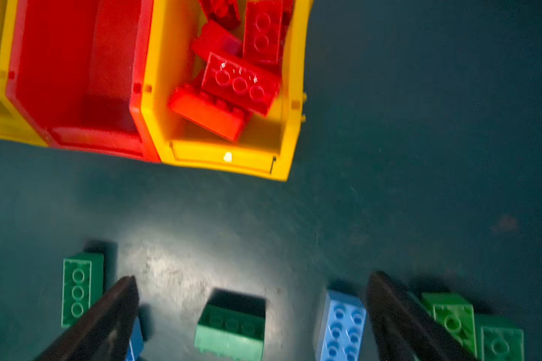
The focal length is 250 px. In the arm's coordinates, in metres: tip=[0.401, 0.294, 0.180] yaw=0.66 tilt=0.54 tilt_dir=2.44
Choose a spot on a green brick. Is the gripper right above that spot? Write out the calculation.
Green brick: pixel (230, 331)
Where the gripper would land: (259, 211)
Error right in the image ≈ -0.027 m
Error up in the image ≈ -0.100 m
Image right, in the arm's axes = (cos(yaw), sin(yaw)) = (cos(0.66), sin(0.66)) = (0.790, 0.613)
Image up, in the arm's axes = (-sin(yaw), cos(yaw)) = (-0.613, 0.790)
Move = error right · image right + error up · image up = -0.027 · (0.790, 0.613) + (-0.100) · (-0.613, 0.790) = (0.040, -0.096) m
Target = tip + move = (0.401, 0.294) + (0.040, -0.096) = (0.441, 0.198) m
Distance to move = √(0.040² + (-0.096)²) = 0.104 m
Lined up (within 0.02 m)? 0.104 ≥ 0.02, so no
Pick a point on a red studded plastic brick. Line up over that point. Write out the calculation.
Red studded plastic brick: pixel (235, 81)
Where the gripper would land: (259, 211)
Error right in the image ≈ -0.018 m
Error up in the image ≈ 0.111 m
Image right, in the arm's axes = (cos(yaw), sin(yaw)) = (cos(0.66), sin(0.66)) = (0.790, 0.613)
Image up, in the arm's axes = (-sin(yaw), cos(yaw)) = (-0.613, 0.790)
Move = error right · image right + error up · image up = -0.018 · (0.790, 0.613) + 0.111 · (-0.613, 0.790) = (-0.082, 0.077) m
Target = tip + move = (0.401, 0.294) + (-0.082, 0.077) = (0.319, 0.371) m
Distance to move = √((-0.082)² + 0.077²) = 0.112 m
Already lined up (within 0.02 m)? 0.112 ≥ 0.02, so no
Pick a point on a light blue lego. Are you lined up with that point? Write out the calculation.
Light blue lego: pixel (344, 311)
Where the gripper would land: (259, 211)
Error right in the image ≈ 0.076 m
Error up in the image ≈ -0.079 m
Image right, in the arm's axes = (cos(yaw), sin(yaw)) = (cos(0.66), sin(0.66)) = (0.790, 0.613)
Image up, in the arm's axes = (-sin(yaw), cos(yaw)) = (-0.613, 0.790)
Move = error right · image right + error up · image up = 0.076 · (0.790, 0.613) + (-0.079) · (-0.613, 0.790) = (0.108, -0.016) m
Target = tip + move = (0.401, 0.294) + (0.108, -0.016) = (0.509, 0.278) m
Distance to move = √(0.108² + (-0.016)²) = 0.109 m
Lined up (within 0.02 m)? 0.109 ≥ 0.02, so no
